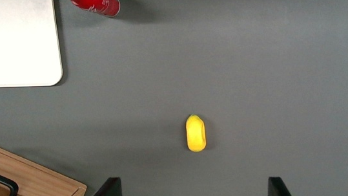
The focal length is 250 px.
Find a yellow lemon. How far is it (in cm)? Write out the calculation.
Position in the image: (195, 132)
Edges: (194, 114), (197, 152)
Apparent size = sqrt((197 - 194)**2 + (152 - 114)**2) = 38 px
Actual size ~ 8.9 cm
Depth = focal length * actual size / apparent size = 250 * 8.9 / 38 = 58.6 cm
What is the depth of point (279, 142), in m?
0.610
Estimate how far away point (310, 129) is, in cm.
60.5
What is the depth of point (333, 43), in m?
0.570
